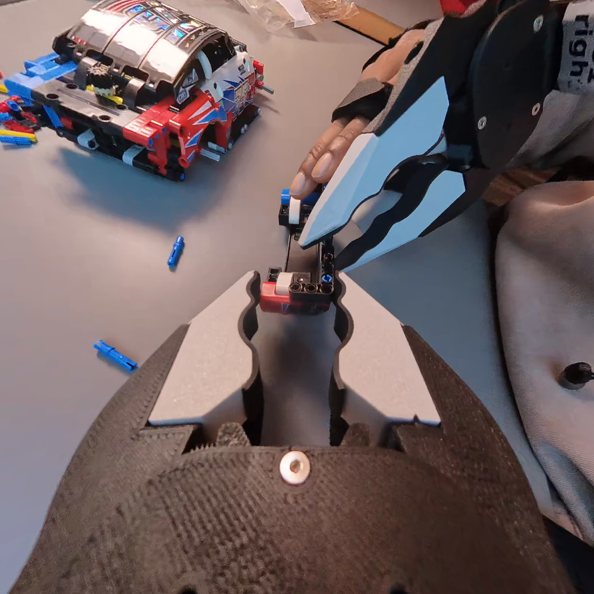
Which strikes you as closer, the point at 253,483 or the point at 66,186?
the point at 253,483

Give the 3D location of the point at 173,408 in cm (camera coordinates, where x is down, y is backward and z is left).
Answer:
(2.9, -6.5, 3.2)

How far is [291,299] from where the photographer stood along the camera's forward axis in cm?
13.2

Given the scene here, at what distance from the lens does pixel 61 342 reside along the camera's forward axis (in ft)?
0.443

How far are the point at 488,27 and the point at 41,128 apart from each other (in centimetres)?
30.4

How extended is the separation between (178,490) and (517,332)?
0.814ft

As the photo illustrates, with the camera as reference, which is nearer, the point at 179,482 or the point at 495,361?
the point at 179,482

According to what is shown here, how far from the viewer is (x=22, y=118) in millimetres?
196

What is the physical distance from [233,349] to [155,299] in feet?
0.341

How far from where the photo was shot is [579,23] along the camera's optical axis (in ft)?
0.374

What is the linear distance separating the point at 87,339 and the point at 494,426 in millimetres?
182

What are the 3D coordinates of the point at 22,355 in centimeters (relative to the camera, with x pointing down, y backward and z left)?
(3.0, -12.8, 14.1)

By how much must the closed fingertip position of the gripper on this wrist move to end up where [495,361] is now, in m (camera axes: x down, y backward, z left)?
(0.067, -0.050, -0.162)

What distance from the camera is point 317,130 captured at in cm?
30.4

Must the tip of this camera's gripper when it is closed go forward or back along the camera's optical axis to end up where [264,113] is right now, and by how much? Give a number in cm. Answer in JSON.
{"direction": "forward", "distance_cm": 13.9}

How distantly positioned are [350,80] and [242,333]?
0.488 metres

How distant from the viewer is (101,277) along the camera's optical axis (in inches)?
6.17

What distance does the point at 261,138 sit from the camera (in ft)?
0.877

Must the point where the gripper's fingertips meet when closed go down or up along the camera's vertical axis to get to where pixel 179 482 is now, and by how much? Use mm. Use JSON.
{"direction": "down", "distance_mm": 50}

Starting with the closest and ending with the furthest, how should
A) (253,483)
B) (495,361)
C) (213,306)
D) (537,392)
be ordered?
(253,483), (213,306), (537,392), (495,361)

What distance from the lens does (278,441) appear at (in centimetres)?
13.8

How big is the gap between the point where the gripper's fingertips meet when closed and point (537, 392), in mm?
185

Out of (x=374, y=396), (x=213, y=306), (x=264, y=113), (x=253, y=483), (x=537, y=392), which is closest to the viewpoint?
(x=253, y=483)

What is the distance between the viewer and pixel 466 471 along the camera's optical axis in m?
0.053

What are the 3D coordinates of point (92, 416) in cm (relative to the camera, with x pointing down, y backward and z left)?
(5.9, -12.4, 10.1)

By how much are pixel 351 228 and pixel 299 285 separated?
13.0 cm

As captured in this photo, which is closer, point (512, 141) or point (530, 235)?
point (512, 141)
